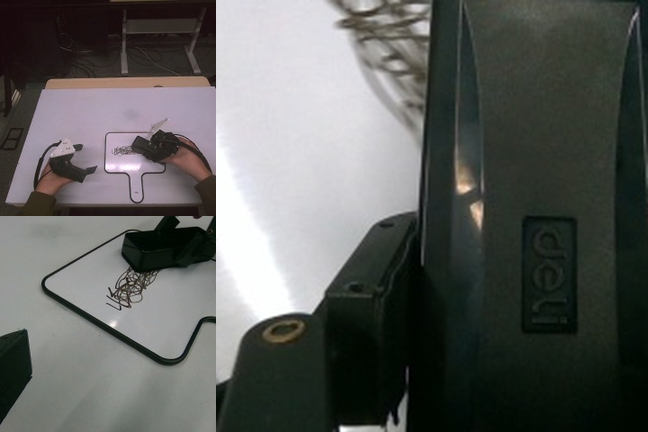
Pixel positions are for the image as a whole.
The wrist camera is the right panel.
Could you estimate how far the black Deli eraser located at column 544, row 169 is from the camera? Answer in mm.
78
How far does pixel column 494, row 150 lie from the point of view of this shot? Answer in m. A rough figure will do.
0.08
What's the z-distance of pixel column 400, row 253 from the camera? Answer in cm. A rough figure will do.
8
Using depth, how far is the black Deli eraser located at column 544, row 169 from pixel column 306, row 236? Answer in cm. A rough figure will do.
6
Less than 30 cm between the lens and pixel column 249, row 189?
yes
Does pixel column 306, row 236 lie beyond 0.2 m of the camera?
no
